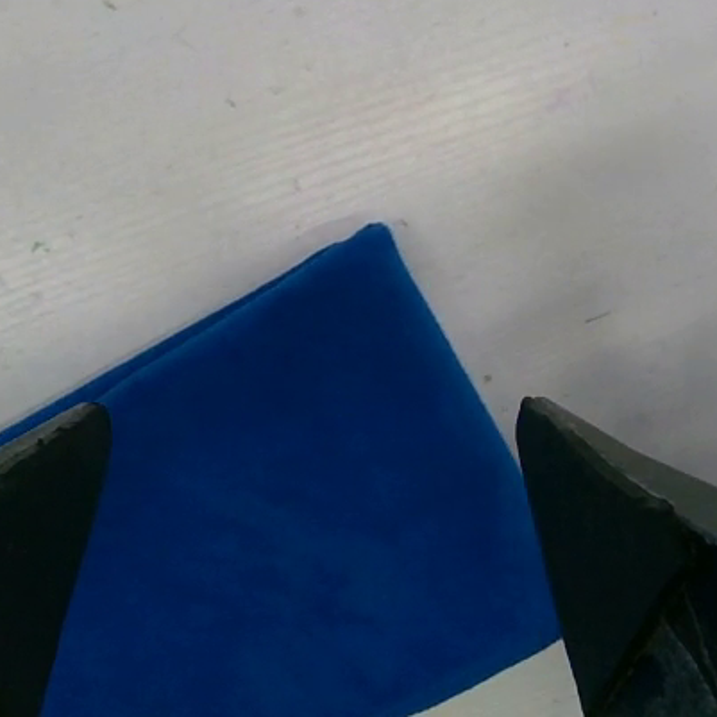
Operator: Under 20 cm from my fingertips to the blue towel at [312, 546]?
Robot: Yes
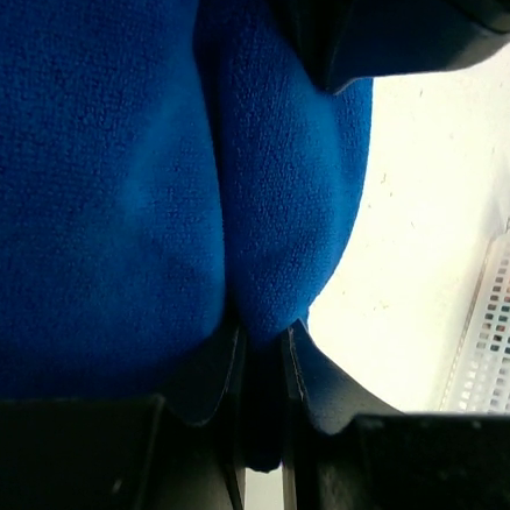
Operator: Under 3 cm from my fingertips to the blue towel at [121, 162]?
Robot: No
